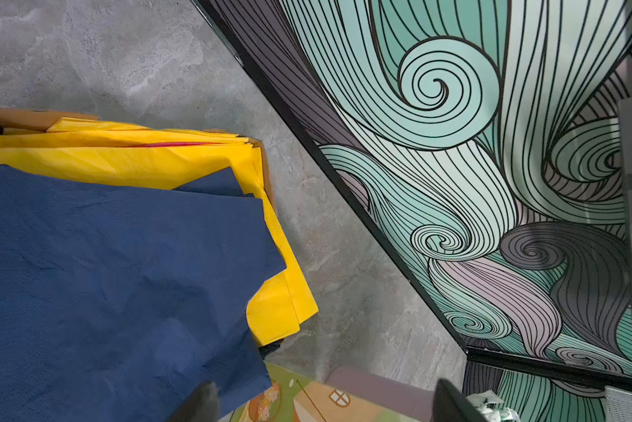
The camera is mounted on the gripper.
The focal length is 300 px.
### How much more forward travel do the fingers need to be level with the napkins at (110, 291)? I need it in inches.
Roughly 4.4 in.

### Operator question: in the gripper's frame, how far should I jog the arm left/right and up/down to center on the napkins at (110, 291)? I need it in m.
It's 0.151 m to the left and 0.052 m down.

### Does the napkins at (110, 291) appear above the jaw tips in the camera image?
Yes.

